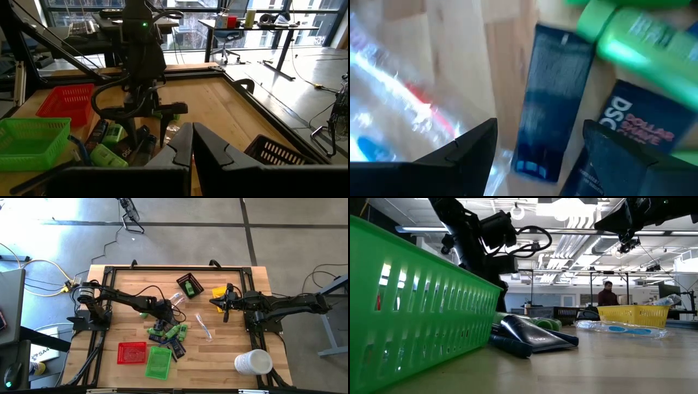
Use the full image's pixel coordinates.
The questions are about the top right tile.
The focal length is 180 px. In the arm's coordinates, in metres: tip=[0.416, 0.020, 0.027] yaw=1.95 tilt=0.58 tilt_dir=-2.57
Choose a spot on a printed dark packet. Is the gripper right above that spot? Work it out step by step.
Printed dark packet: pixel (633, 131)
Spot straight below the gripper: (541, 130)
Offset right in the picture ≈ 0.052 m
Offset up in the picture ≈ -0.001 m
Picture right, in the arm's axes = (cos(yaw), sin(yaw)) = (cos(1.95), sin(1.95)) = (-0.370, 0.929)
Picture up, in the arm's axes = (-sin(yaw), cos(yaw)) = (-0.929, -0.370)
Move = offset right × picture right + offset up × picture up = 0.052 × (-0.370, 0.929) + (-0.001) × (-0.929, -0.370) = (-0.018, 0.049) m
Goal = tip + move = (0.416, 0.020) + (-0.018, 0.049) = (0.398, 0.069) m
Distance to move = √((-0.018)² + 0.049²) = 0.052 m
Lined up (within 0.02 m)? 0.052 ≥ 0.02, so no
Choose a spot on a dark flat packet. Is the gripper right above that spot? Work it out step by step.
Dark flat packet: pixel (551, 93)
Spot straight below the gripper: (541, 130)
Offset right in the picture ≈ 0.007 m
Offset up in the picture ≈ 0.020 m
Picture right, in the arm's axes = (cos(yaw), sin(yaw)) = (cos(1.95), sin(1.95)) = (-0.370, 0.929)
Picture up, in the arm's axes = (-sin(yaw), cos(yaw)) = (-0.929, -0.370)
Move = offset right × picture right + offset up × picture up = 0.007 × (-0.370, 0.929) + 0.020 × (-0.929, -0.370) = (-0.021, -0.001) m
Goal = tip + move = (0.416, 0.020) + (-0.021, -0.001) = (0.395, 0.019) m
Distance to move = √((-0.021)² + (-0.001)²) = 0.021 m
Lined up (within 0.02 m)? 0.021 ≥ 0.02, so no
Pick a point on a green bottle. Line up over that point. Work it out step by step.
Green bottle: pixel (644, 37)
Spot straight below the gripper: (541, 130)
Offset right in the picture ≈ 0.056 m
Offset up in the picture ≈ 0.046 m
Picture right, in the arm's axes = (cos(yaw), sin(yaw)) = (cos(1.95), sin(1.95)) = (-0.370, 0.929)
Picture up, in the arm's axes = (-sin(yaw), cos(yaw)) = (-0.929, -0.370)
Move = offset right × picture right + offset up × picture up = 0.056 × (-0.370, 0.929) + 0.046 × (-0.929, -0.370) = (-0.063, 0.035) m
Goal = tip + move = (0.416, 0.020) + (-0.063, 0.035) = (0.353, 0.055) m
Distance to move = √((-0.063)² + 0.035²) = 0.072 m
Lined up before moving (within 0.02 m)? 0.072 ≥ 0.02, so no
